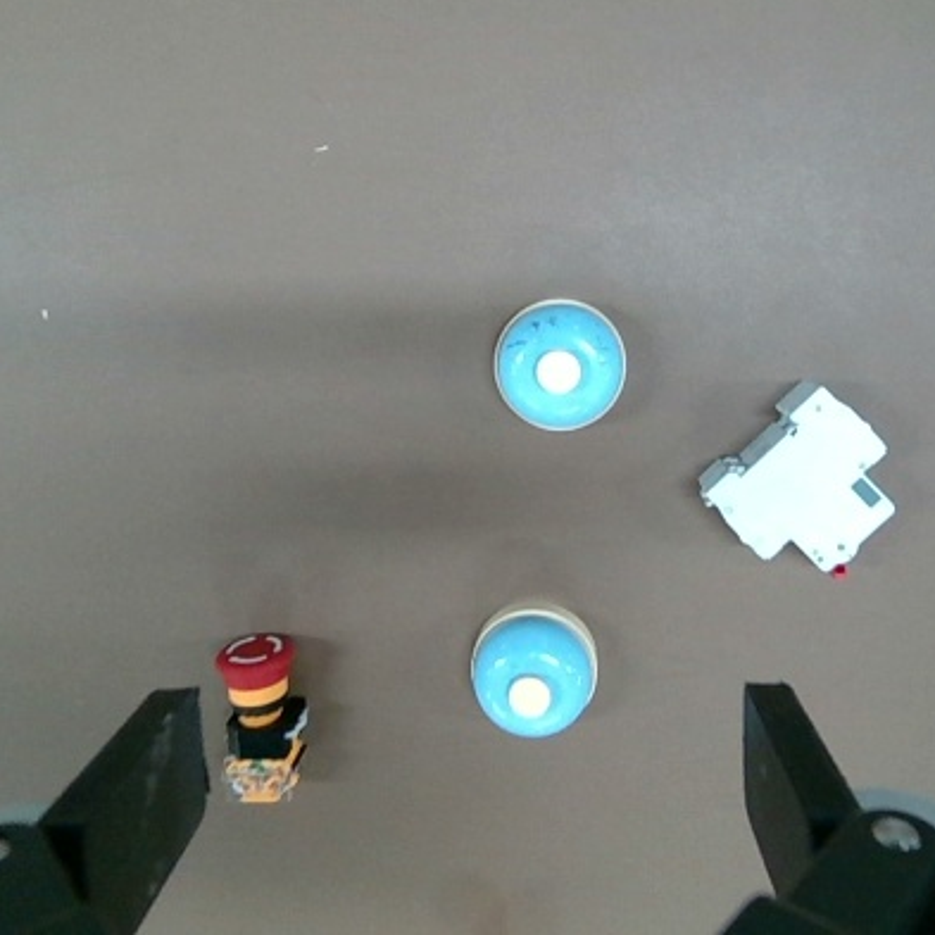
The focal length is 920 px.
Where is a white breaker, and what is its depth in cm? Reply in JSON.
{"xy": [798, 479], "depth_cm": 42.0}
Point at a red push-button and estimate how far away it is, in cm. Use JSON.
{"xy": [258, 714], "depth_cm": 45.5}
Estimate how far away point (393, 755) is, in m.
0.482
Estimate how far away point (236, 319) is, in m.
0.464
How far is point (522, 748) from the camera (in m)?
0.478
